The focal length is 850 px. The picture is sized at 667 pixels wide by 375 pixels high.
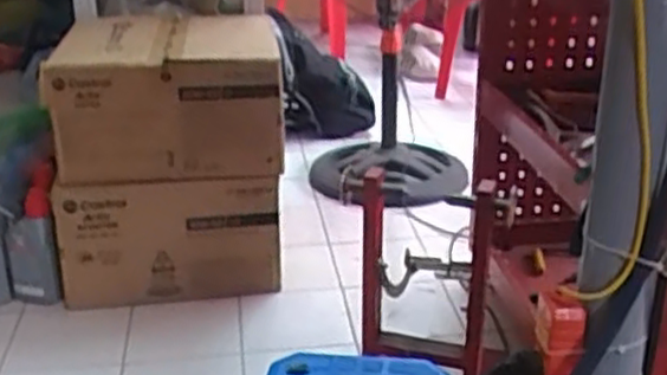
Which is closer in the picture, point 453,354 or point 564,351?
point 564,351

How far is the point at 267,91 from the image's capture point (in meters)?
1.575

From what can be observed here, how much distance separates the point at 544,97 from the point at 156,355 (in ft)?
2.790

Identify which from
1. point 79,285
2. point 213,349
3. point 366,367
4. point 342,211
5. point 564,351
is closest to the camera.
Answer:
point 564,351

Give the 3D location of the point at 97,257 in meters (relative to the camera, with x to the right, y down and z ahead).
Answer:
(-0.457, 0.135, 1.674)

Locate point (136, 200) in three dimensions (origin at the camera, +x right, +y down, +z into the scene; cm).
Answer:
(-37.3, 2.5, 163.1)

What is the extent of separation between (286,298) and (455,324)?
0.351 meters

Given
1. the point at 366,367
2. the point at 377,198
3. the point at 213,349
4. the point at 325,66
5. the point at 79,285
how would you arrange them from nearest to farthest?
the point at 366,367, the point at 377,198, the point at 213,349, the point at 79,285, the point at 325,66

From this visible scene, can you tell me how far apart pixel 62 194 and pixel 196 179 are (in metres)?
0.256

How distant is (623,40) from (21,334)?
1311 mm

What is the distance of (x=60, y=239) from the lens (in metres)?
1.660

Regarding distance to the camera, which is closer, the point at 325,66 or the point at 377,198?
the point at 377,198

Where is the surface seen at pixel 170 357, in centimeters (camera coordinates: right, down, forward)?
(-29.0, 30.4, 153.6)

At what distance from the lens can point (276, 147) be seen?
1.646 metres

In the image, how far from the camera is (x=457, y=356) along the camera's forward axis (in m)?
1.294

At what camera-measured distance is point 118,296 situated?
1.699m

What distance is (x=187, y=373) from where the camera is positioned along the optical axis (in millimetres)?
1481

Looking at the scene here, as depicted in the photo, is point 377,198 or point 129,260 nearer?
point 377,198

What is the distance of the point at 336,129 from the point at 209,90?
107.8cm

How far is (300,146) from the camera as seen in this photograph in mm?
2578

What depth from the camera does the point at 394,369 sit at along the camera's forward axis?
1.005 metres

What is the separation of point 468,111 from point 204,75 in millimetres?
1437

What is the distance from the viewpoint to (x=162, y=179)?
1.631 meters
